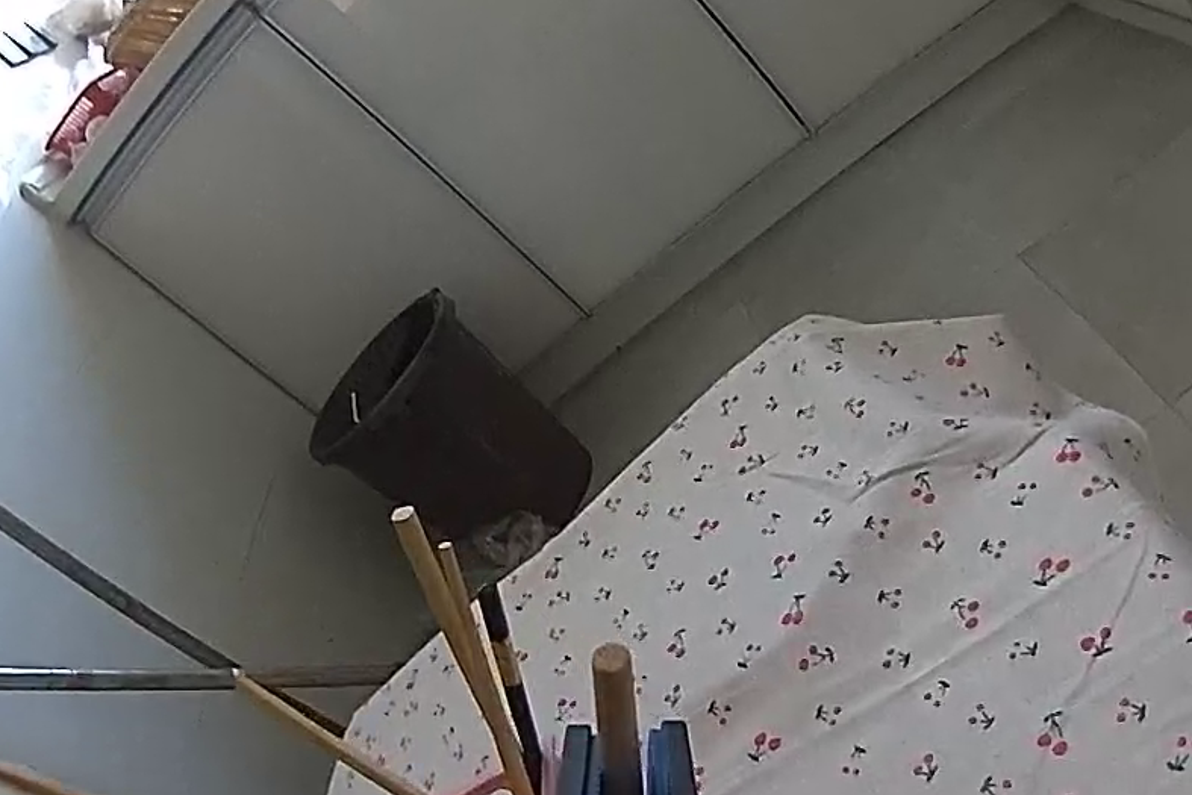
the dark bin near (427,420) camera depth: 106.0 centimetres
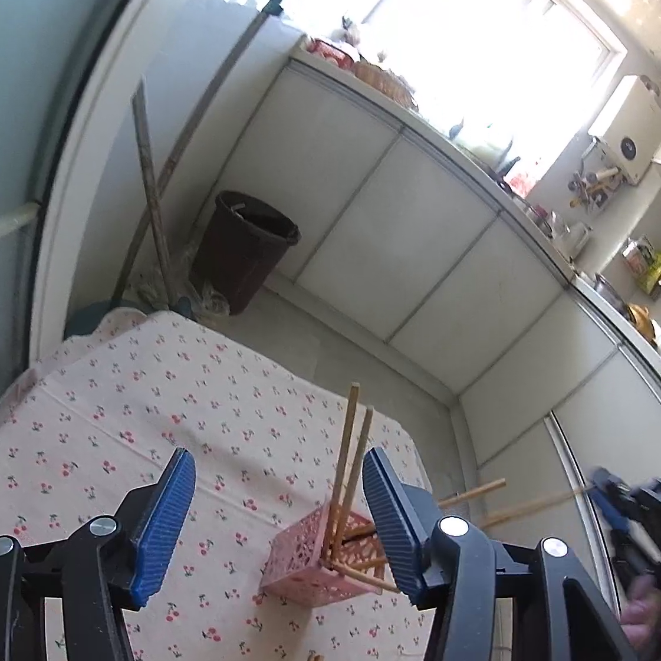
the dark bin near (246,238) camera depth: 87.7 centimetres
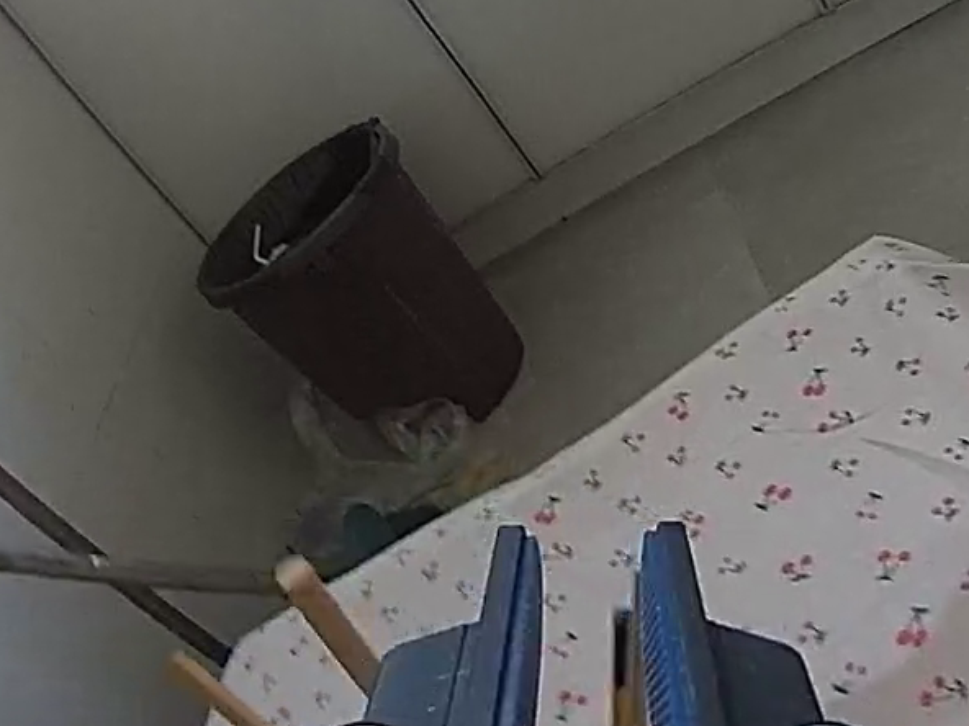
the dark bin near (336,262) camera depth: 93.8 centimetres
